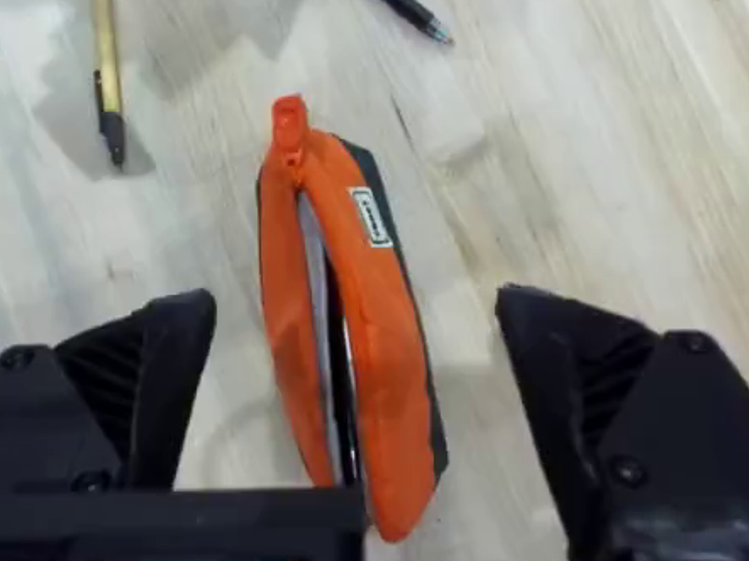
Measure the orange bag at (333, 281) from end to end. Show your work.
Real span ≈ 22.3 cm
Edges: (294, 97), (389, 540)
Span in pixels = sqrt((389 - 294)^2 + (540 - 97)^2) = 453 px
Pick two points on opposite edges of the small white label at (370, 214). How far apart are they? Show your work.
Real span ≈ 3.7 cm
Edges: (359, 186), (383, 246)
Span in pixels = sqrt((383 - 359)^2 + (246 - 186)^2) = 65 px
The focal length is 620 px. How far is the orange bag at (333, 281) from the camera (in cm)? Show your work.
Depth = focal length * real span / span in pixels = 620 * 22.3 / 453 = 30.5 cm
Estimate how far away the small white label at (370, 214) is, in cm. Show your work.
Depth = focal length * real span / span in pixels = 620 * 3.7 / 65 = 35.3 cm
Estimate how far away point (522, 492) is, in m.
0.37
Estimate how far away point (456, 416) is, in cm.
38.0
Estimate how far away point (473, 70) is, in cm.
39.8
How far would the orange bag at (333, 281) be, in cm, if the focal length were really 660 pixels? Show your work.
Depth = focal length * real span / span in pixels = 660 * 22.3 / 453 = 32.5 cm
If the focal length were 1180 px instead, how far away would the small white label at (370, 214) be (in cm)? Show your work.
Depth = focal length * real span / span in pixels = 1180 * 3.7 / 65 = 67.2 cm
